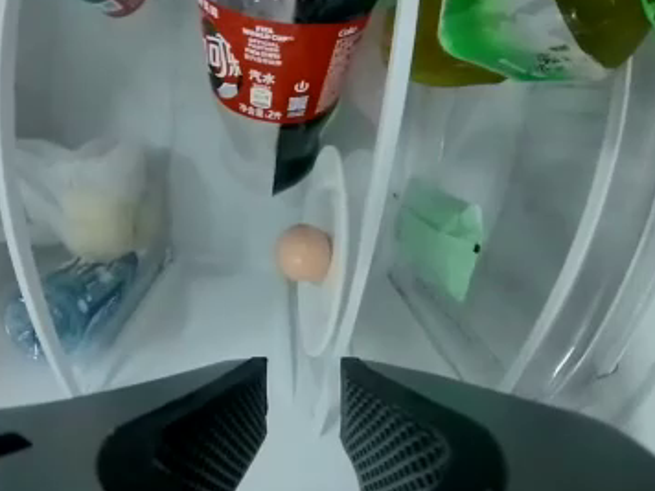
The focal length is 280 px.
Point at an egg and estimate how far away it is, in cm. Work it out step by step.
Pixel: (304, 249)
Endpoints: (304, 225), (304, 280)
Size in pixels = 280 - 225 = 55 px
Physical size: about 3.7 cm
Distance from the camera = focal length * physical size / size in pixels = 280 * 3.7 / 55 = 18.8 cm
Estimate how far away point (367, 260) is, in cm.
13.6
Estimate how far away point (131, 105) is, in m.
0.342
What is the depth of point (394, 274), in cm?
44.6
